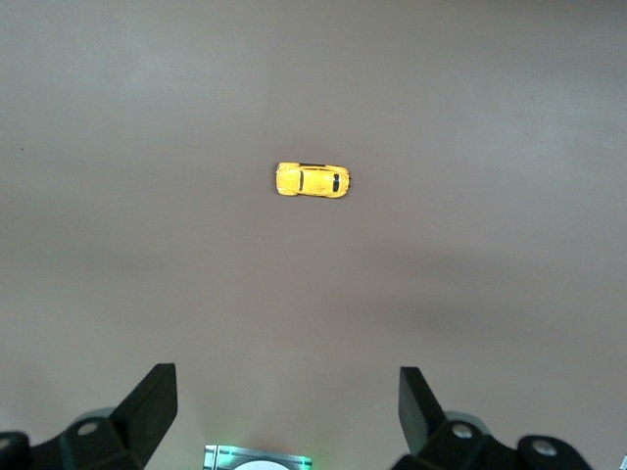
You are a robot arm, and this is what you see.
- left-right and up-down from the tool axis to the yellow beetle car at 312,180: right 1 cm, then up 9 cm
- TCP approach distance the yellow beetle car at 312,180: 38 cm
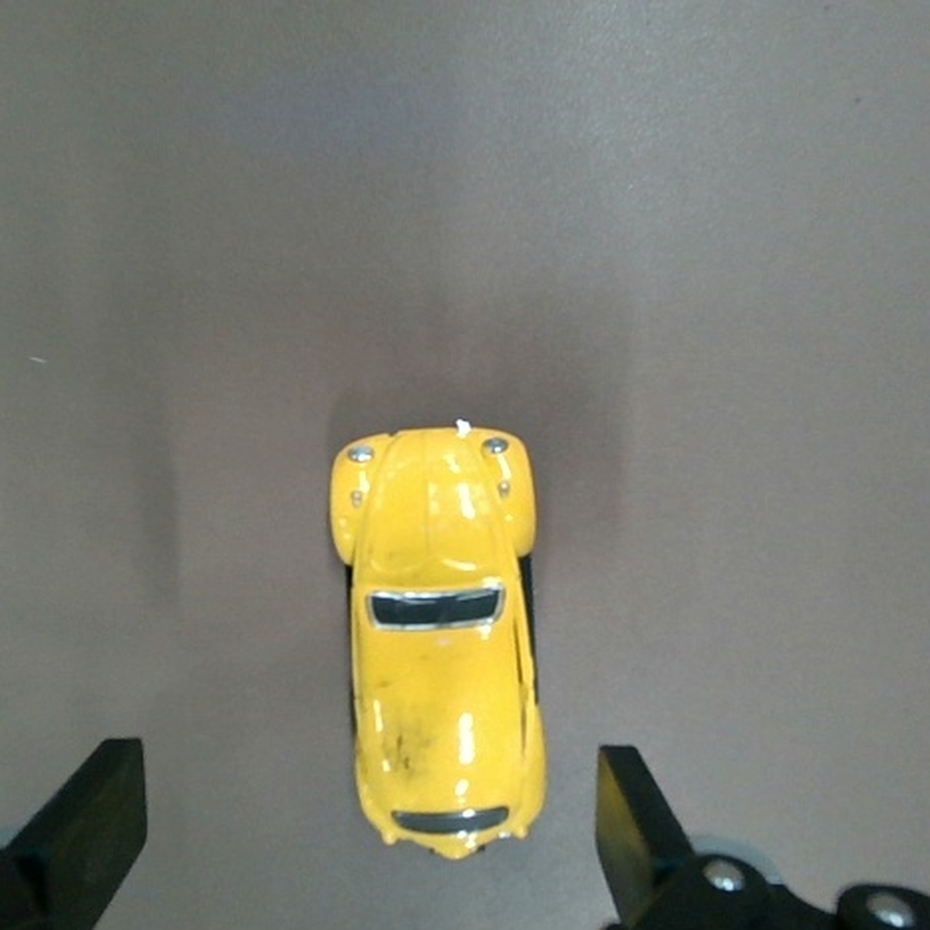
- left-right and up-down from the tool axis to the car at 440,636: right 1 cm, then up 3 cm
